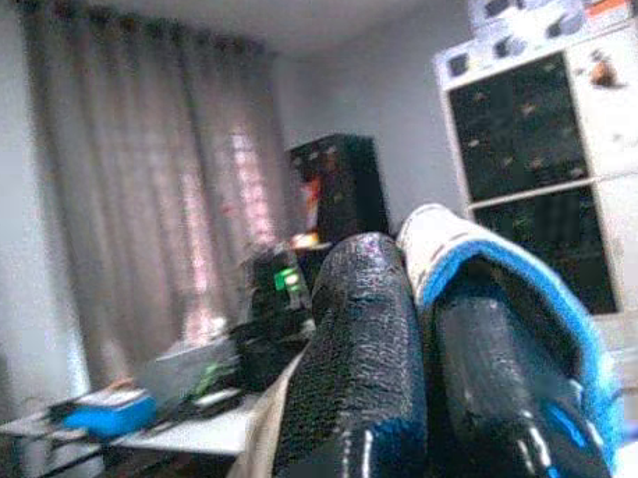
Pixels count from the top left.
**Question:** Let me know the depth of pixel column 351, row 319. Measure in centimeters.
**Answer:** Approximately 7 cm.

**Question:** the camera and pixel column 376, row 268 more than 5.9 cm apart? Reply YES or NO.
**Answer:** YES.

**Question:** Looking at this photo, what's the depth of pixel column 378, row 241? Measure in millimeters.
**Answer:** Approximately 89 mm.

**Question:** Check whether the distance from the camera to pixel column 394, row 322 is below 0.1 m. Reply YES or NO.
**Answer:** YES.

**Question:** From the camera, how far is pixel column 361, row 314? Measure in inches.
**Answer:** Approximately 3 in.

